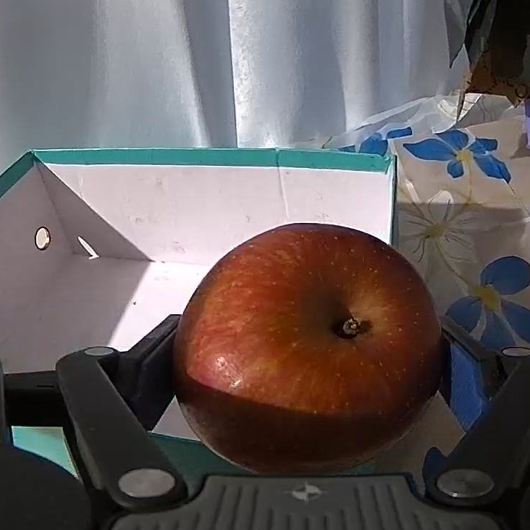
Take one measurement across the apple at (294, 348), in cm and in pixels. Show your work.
Actual span ≈ 5.7 cm
Edges: (174, 348), (441, 348)
Span in the image = 441 - 174 = 267 px
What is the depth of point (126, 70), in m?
0.476
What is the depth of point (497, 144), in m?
0.535
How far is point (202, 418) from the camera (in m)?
0.103
